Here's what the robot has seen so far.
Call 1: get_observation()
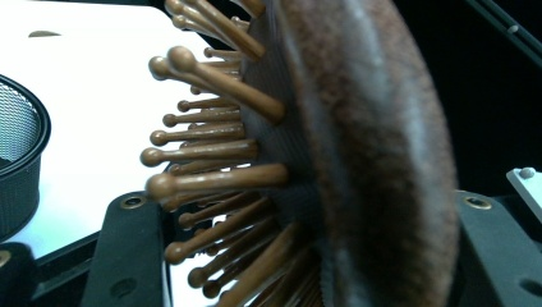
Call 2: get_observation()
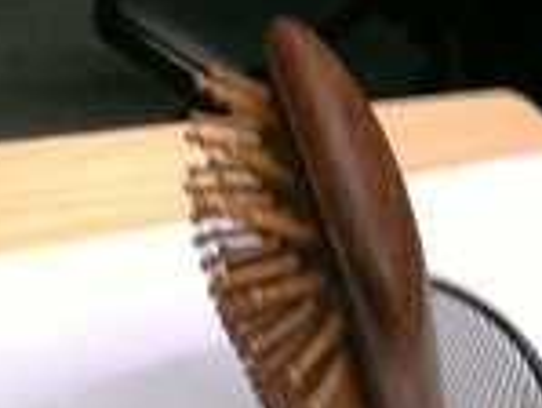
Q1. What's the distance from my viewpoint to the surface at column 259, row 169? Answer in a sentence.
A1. The surface at column 259, row 169 appears at a camera distance of 154 mm.

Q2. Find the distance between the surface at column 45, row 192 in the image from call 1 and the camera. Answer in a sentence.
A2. Along the camera's viewing axis, the surface at column 45, row 192 in the image from call 1 is 240 mm out.

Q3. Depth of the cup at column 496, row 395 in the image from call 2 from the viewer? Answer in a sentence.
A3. Looking through the camera, the cup at column 496, row 395 in the image from call 2 is about 289 mm away.

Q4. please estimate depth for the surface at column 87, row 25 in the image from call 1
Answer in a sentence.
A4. From where the picture was taken, the surface at column 87, row 25 in the image from call 1 is about 404 mm away.

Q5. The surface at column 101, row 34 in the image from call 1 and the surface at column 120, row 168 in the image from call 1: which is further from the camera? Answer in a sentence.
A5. Of the two, the surface at column 101, row 34 in the image from call 1 and the surface at column 120, row 168 in the image from call 1, the farther is the surface at column 101, row 34 in the image from call 1.

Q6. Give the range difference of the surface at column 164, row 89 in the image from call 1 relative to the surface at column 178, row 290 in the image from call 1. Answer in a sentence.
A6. The surface at column 164, row 89 in the image from call 1 is farther from the camera than the surface at column 178, row 290 in the image from call 1 by 151 mm.

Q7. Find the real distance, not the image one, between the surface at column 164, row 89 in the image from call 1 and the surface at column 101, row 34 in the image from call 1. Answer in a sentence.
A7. The surface at column 164, row 89 in the image from call 1 and the surface at column 101, row 34 in the image from call 1 sit about 114 mm from each other.

